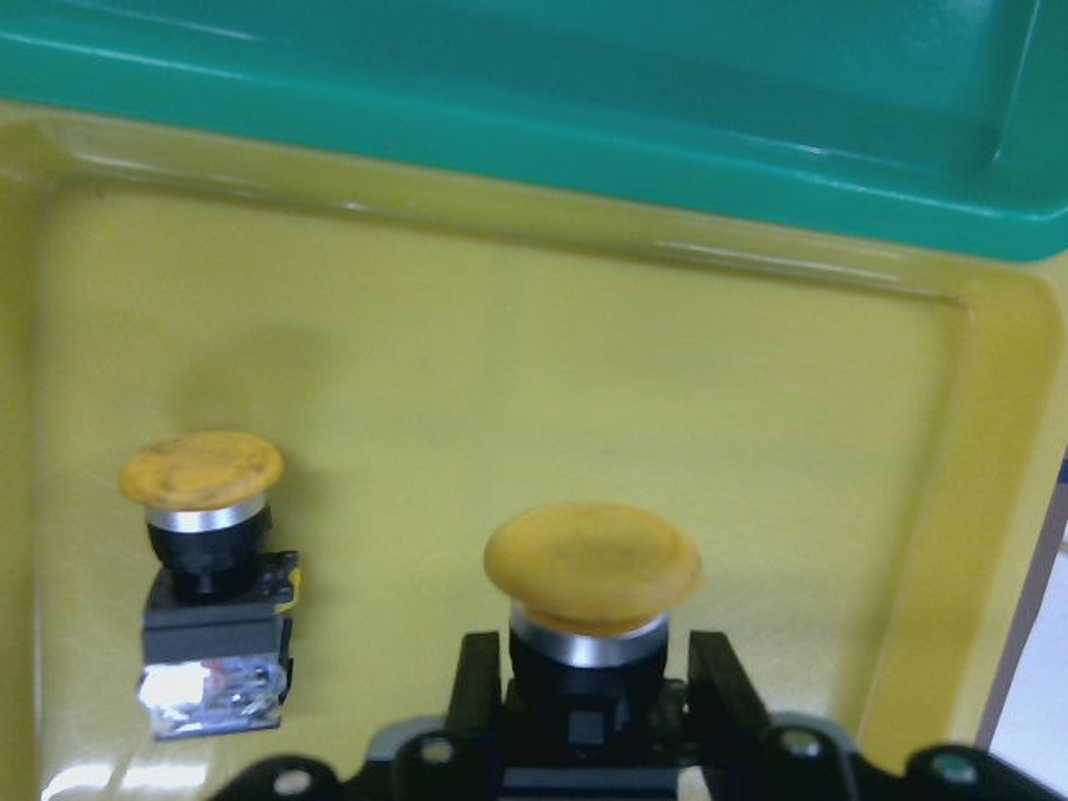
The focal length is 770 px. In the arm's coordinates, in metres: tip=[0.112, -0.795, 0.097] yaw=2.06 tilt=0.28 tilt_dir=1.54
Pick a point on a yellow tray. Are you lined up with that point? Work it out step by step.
Yellow tray: pixel (461, 351)
Going straight down, the gripper lands at: (596, 685)
Offset right in the image ≈ -0.012 m
Offset up in the image ≈ 0.058 m
Image right, in the arm's axes = (cos(yaw), sin(yaw)) = (cos(2.06), sin(2.06)) = (-0.470, 0.883)
Image up, in the arm's axes = (-sin(yaw), cos(yaw)) = (-0.883, -0.470)
Move = offset right · image right + offset up · image up = -0.012 · (-0.470, 0.883) + 0.058 · (-0.883, -0.470) = (-0.046, -0.038) m
Target = tip + move = (0.112, -0.795) + (-0.046, -0.038) = (0.066, -0.833) m
Distance to move = √((-0.046)² + (-0.038)²) = 0.060 m
Lined up (within 0.02 m)? 0.060 ≥ 0.02, so no
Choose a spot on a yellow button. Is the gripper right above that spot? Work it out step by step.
Yellow button: pixel (591, 568)
Going straight down, the gripper lands at: (596, 685)
Offset right in the image ≈ -0.004 m
Offset up in the image ≈ 0.031 m
Image right, in the arm's axes = (cos(yaw), sin(yaw)) = (cos(2.06), sin(2.06)) = (-0.470, 0.883)
Image up, in the arm's axes = (-sin(yaw), cos(yaw)) = (-0.883, -0.470)
Move = offset right · image right + offset up · image up = -0.004 · (-0.470, 0.883) + 0.031 · (-0.883, -0.470) = (-0.025, -0.018) m
Target = tip + move = (0.112, -0.795) + (-0.025, -0.018) = (0.087, -0.813) m
Distance to move = √((-0.025)² + (-0.018)²) = 0.031 m
Lined up (within 0.02 m)? 0.031 ≥ 0.02, so no
